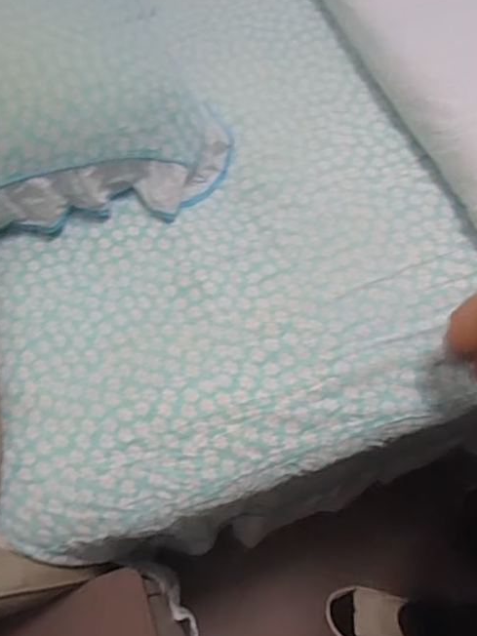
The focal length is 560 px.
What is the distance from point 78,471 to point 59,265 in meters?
0.260

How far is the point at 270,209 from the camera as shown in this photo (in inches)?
28.88

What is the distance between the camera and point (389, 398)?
2.106 feet

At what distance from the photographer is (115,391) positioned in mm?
619

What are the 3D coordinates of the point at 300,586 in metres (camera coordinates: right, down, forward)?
(0.116, 0.510, 1.062)

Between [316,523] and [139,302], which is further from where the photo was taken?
[316,523]

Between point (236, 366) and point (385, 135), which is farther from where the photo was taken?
point (385, 135)

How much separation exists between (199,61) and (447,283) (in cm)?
48.7

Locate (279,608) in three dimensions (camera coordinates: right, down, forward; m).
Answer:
(0.073, 0.539, 1.034)

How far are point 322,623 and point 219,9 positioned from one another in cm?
107.8

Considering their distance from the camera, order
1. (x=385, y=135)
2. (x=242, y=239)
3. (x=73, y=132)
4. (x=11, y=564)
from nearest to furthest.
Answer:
(x=11, y=564) < (x=73, y=132) < (x=242, y=239) < (x=385, y=135)

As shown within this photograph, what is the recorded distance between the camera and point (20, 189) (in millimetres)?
653

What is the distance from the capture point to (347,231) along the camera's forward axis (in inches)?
28.04

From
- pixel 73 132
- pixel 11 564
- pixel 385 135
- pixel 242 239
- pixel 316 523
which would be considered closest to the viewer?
pixel 11 564

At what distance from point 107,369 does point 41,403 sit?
3.32 inches

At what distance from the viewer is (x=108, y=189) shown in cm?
70.7

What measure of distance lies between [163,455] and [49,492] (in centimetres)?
12.8

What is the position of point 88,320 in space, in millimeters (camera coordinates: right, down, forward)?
(-182, 3, 661)

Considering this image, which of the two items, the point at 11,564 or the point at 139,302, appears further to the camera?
the point at 139,302

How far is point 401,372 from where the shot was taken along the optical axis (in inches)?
25.54

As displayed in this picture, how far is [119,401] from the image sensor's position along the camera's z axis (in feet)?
2.013

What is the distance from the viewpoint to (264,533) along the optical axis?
1.012m

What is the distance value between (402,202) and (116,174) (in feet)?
1.191
